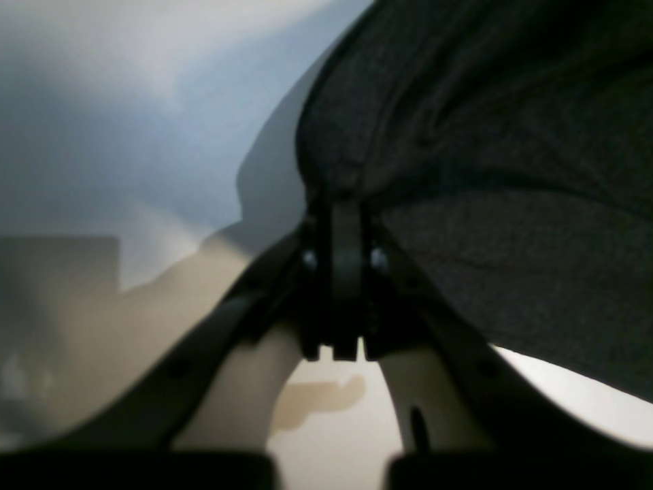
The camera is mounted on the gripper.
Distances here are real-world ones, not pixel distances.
Input: Please give distance of the spot at pixel <23, 316> from the spot at pixel <356, 51>.
Output: 0.157 meters
Input: I want the one farther from the camera, the spot at pixel <356, 51> or the spot at pixel <486, 274>.
Output: The spot at pixel <486, 274>
Input: How far is the spot at pixel <586, 20> to the spot at pixel <315, 131>?
Output: 0.126 meters
Input: What distance is the spot at pixel <315, 131> from the camera at?
Output: 0.132 meters
